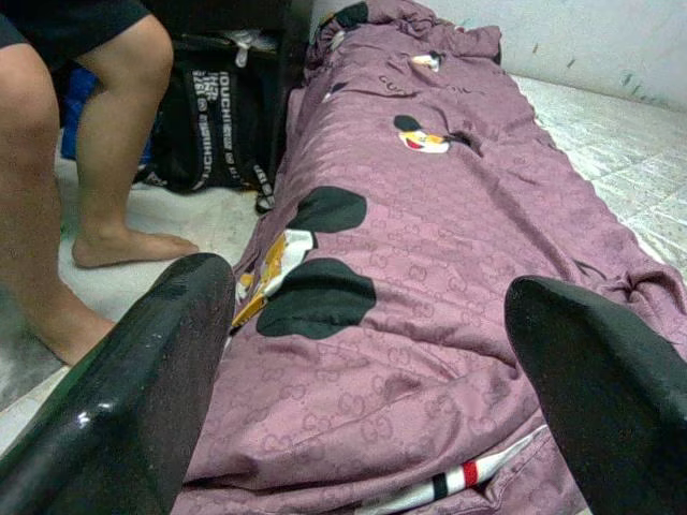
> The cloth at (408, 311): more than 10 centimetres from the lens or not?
Yes
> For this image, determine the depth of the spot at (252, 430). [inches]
Approximately 9.4 inches
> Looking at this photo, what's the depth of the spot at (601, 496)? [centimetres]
Approximately 7.1 centimetres
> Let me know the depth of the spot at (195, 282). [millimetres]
Approximately 84 millimetres
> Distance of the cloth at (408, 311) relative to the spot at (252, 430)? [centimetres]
Approximately 14.2 centimetres
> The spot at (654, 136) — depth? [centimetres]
Approximately 106.1 centimetres
